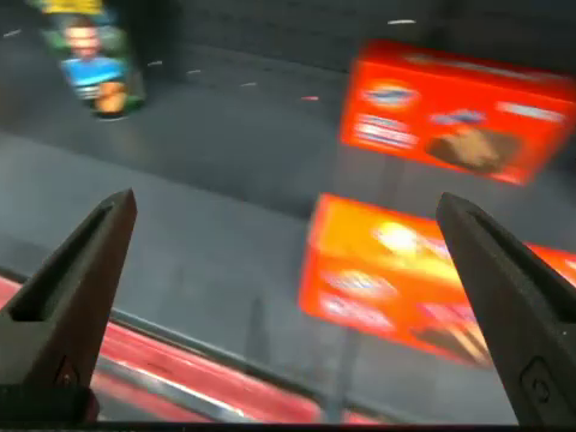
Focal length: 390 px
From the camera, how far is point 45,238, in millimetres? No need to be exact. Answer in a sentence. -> Relative to the camera, point 45,238 sits at a depth of 337 millimeters.
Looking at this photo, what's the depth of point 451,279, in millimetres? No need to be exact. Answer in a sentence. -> Point 451,279 has a depth from the camera of 231 millimeters.
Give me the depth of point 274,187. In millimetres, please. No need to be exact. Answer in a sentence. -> Measured from the camera, point 274,187 is 385 millimeters away.
